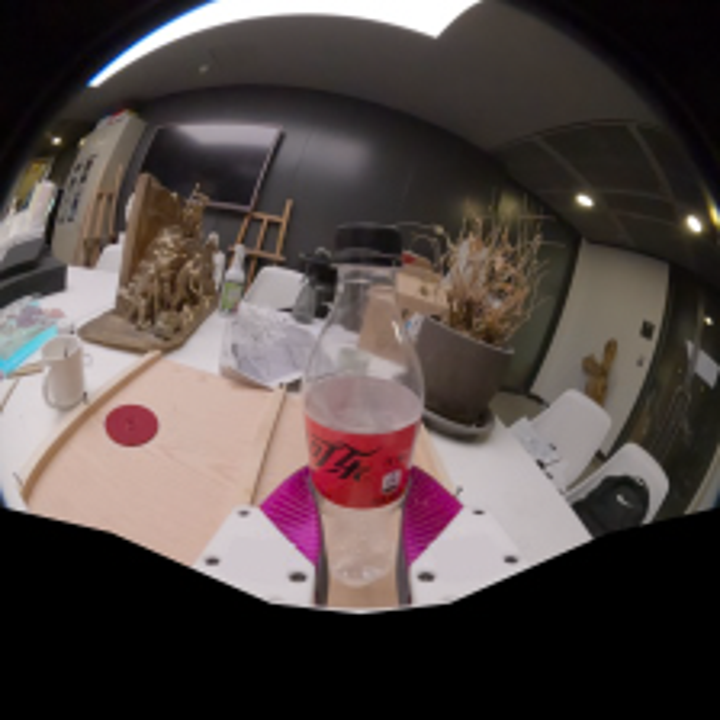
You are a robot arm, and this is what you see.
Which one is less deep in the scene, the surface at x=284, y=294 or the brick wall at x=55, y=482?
Not visible.

Locate a white table with one point.
x=515, y=483

